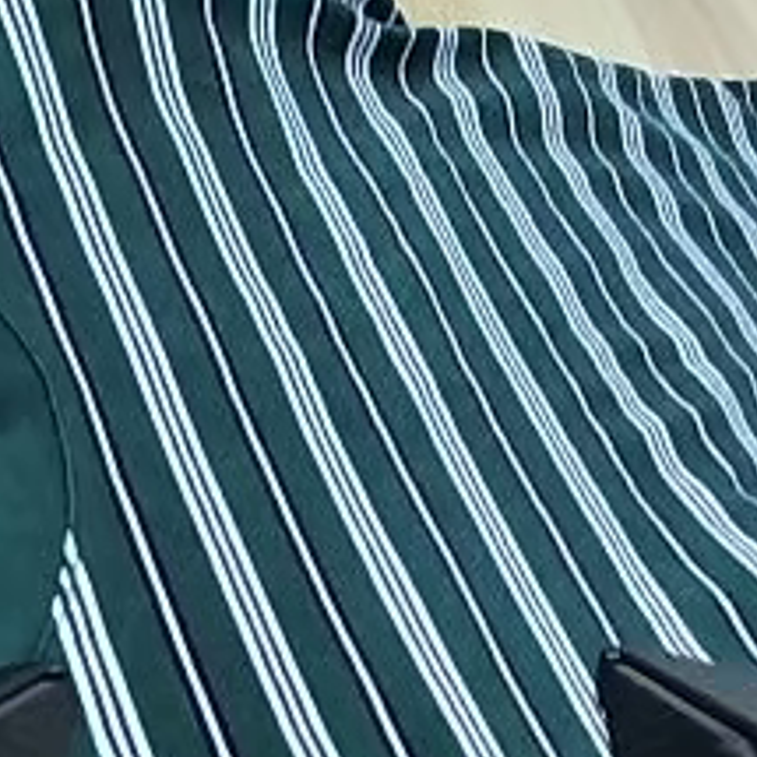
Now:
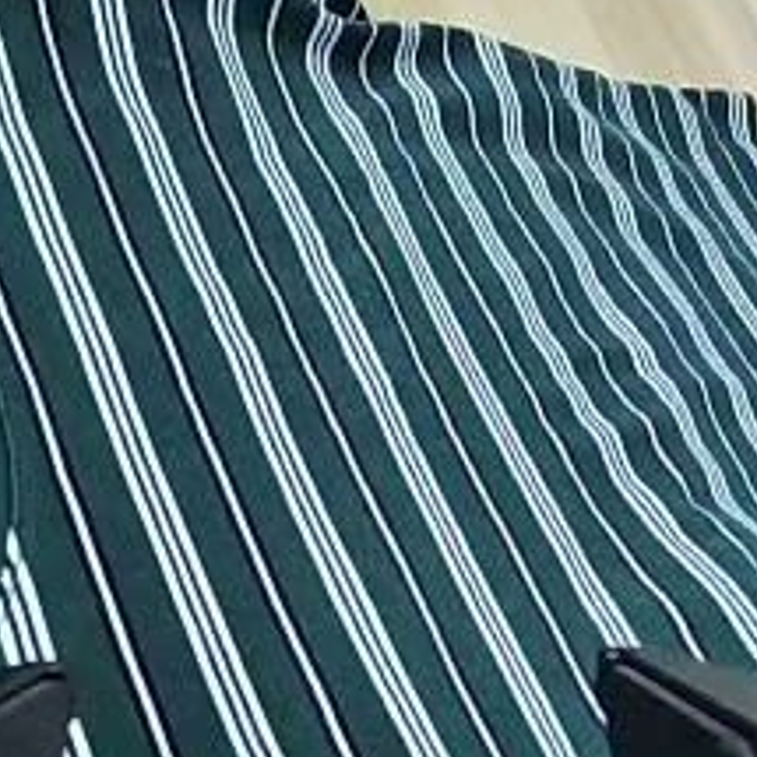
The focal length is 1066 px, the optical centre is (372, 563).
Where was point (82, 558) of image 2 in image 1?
[137, 558]
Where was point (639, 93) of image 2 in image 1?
[680, 86]
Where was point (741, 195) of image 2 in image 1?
out of view
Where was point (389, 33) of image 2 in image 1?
[427, 37]
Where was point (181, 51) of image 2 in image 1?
[223, 64]
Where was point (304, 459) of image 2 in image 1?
[351, 459]
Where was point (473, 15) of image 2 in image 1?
[511, 16]
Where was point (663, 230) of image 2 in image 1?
[708, 222]
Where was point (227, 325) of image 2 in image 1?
[273, 331]
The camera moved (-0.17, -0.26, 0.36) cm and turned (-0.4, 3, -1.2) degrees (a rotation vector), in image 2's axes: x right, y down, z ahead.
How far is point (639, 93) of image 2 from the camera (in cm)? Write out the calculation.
Match in image 1: (680, 86)
Lens distortion: small
Corrected for the turn = (680, 86) rotated by (0.4, -3, 1.2) degrees = (631, 90)
Shift in x = 631 - 639 = -8 px, too small to triangulate
Estimated depth ≈ 38.3 cm
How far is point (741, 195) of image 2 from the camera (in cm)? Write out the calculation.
Match in image 1: out of view, so can't triangulate
Estimated depth ≈ 38.1 cm
